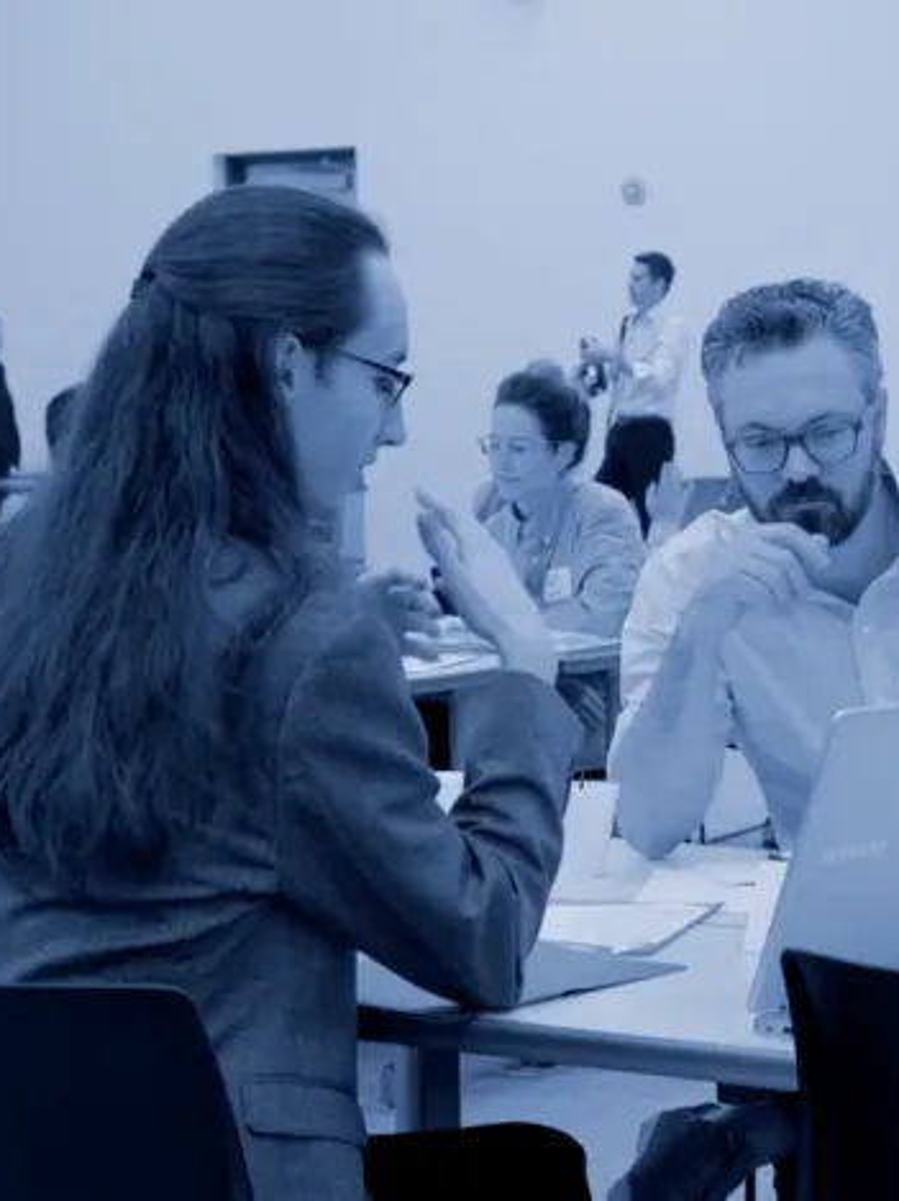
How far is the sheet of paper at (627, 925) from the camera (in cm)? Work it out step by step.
Edges: (544, 915), (711, 914)
Real span ≈ 15.4 cm
Span in the image = sqrt((711 - 544)^2 + (915 - 914)^2) = 167 px
Focal length ≈ 2660 px
Depth = focal length * real span / span in the image = 2660 * 15.4 / 167 = 245.3 cm
